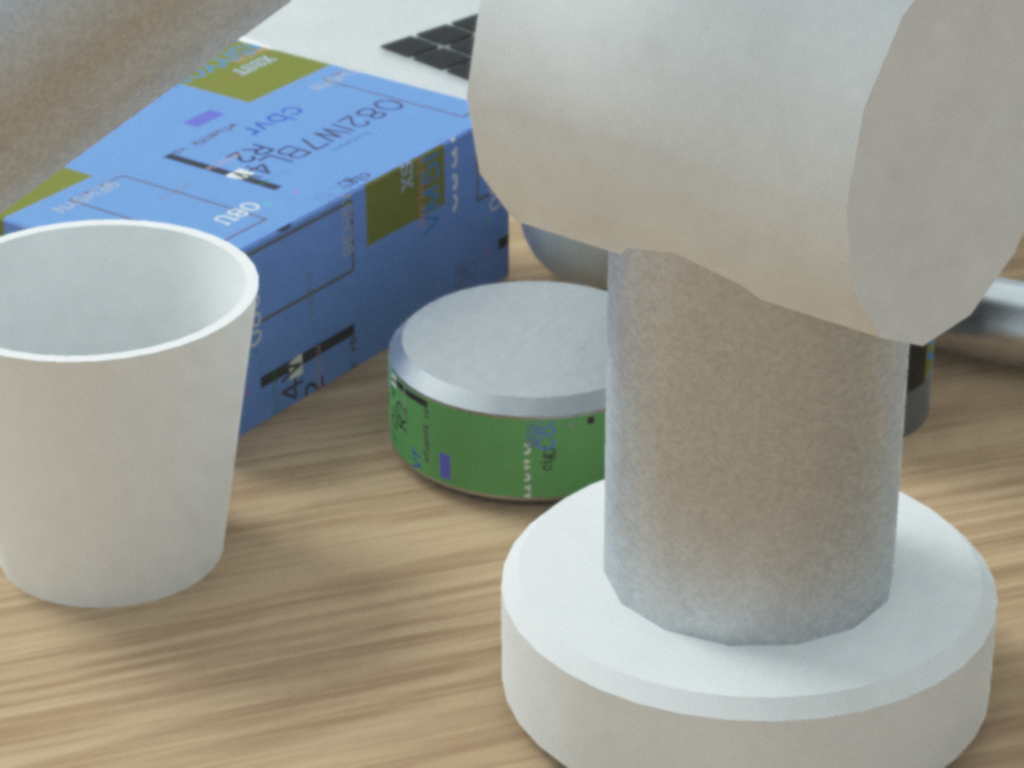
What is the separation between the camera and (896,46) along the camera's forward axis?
1.948ft

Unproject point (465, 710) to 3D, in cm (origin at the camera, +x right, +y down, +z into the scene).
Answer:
(-1.2, 8.3, 72.3)

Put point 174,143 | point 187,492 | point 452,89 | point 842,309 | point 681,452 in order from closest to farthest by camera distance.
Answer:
1. point 842,309
2. point 681,452
3. point 187,492
4. point 174,143
5. point 452,89

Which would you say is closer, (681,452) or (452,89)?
(681,452)

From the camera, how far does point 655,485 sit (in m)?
0.68

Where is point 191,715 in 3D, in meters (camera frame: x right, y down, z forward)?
(-0.081, 0.084, 0.722)

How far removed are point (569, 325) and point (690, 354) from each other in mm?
188

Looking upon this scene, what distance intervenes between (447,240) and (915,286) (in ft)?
1.01

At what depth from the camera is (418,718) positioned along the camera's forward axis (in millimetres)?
720

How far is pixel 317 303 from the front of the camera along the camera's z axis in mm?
868

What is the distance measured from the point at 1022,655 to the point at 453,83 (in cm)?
41.3

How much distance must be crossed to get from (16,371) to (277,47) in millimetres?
413

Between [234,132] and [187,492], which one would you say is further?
[234,132]

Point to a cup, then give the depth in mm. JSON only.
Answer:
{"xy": [118, 423], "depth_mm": 732}

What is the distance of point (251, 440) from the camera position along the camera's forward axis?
85.2 centimetres

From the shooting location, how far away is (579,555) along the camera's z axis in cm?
72.3

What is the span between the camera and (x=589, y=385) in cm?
80.7

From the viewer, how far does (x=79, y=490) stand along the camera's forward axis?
74.4 cm
